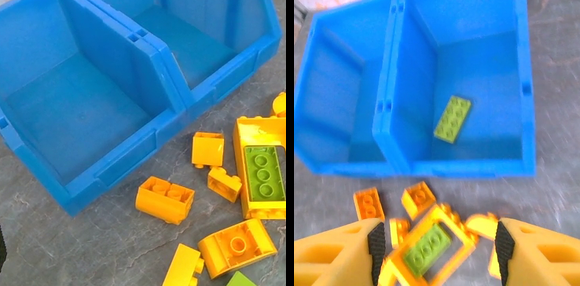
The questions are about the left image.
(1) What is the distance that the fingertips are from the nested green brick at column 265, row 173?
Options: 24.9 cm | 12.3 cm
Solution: 24.9 cm
